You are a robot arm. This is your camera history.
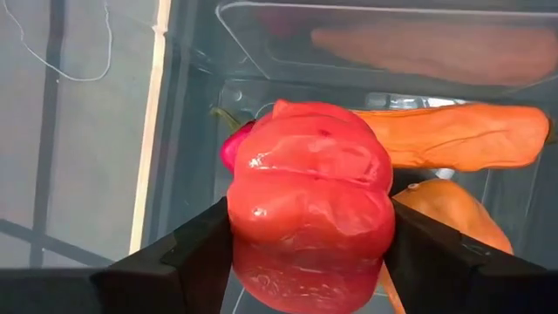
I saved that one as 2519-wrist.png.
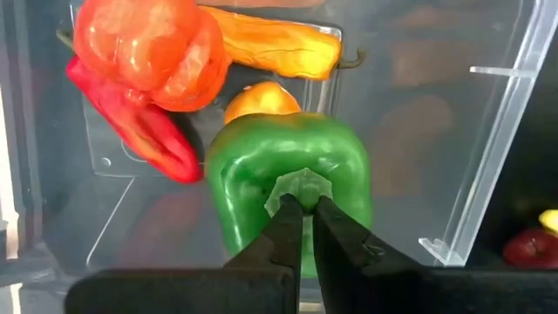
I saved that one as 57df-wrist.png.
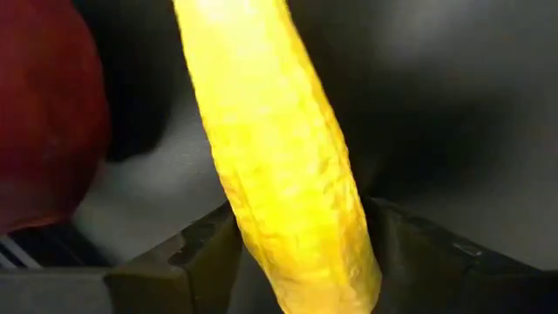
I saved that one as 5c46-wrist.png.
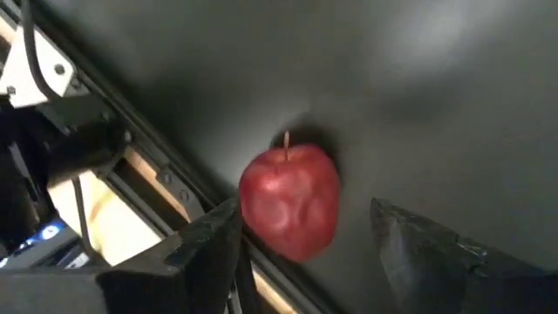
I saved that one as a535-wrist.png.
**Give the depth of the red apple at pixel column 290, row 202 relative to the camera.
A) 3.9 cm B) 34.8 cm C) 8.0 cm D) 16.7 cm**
D)

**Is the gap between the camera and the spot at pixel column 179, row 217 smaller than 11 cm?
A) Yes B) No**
B)

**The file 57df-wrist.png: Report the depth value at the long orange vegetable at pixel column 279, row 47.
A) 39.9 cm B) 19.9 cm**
B)

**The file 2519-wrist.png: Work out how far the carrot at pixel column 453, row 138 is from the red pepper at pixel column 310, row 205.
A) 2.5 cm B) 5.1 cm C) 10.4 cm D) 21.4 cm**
C)

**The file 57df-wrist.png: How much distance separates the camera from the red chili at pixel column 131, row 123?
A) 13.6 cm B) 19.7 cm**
B)

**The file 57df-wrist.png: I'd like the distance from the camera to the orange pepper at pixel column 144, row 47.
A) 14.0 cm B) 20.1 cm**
A)

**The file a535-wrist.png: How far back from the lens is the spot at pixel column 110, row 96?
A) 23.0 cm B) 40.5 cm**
A)

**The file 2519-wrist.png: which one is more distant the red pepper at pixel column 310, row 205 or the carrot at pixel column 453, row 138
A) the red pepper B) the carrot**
B)

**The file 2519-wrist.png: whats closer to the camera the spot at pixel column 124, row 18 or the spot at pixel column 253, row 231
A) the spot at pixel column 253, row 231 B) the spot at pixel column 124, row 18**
A)

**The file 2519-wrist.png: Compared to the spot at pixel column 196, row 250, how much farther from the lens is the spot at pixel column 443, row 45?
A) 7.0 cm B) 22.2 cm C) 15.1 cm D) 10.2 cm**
D)

